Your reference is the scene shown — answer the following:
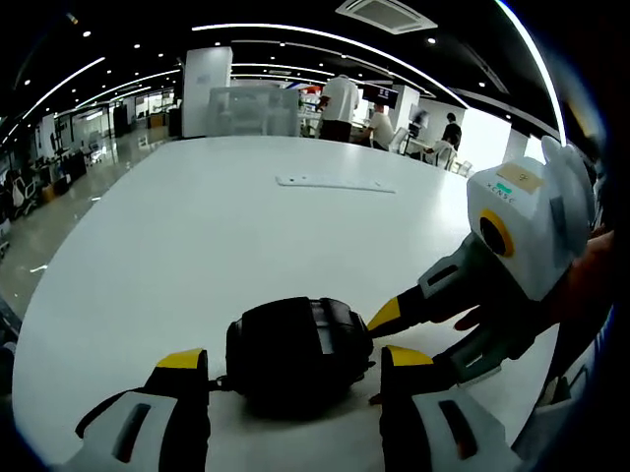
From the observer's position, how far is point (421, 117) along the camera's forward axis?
3.214 meters

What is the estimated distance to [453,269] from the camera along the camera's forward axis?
0.124 m

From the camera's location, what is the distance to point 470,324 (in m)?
0.131

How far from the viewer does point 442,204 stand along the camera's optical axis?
0.510m

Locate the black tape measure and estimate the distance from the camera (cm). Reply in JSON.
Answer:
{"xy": [295, 350], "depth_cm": 7.6}

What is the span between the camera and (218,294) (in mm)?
190

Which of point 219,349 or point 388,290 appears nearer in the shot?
point 219,349

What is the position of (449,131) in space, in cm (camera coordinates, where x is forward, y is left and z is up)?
(272.0, -272.4, 219.2)

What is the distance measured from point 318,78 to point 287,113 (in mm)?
6473

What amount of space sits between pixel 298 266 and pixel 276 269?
0.026 metres

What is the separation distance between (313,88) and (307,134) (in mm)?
3019

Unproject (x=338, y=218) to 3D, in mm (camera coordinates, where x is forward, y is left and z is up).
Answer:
(331, -56, 48)

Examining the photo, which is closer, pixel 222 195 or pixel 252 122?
pixel 222 195

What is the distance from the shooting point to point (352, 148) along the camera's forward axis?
846 millimetres

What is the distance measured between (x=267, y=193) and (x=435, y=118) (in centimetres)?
677.0

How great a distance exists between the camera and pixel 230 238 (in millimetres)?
258

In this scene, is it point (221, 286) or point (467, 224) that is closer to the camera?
point (221, 286)

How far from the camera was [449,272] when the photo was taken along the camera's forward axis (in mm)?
126
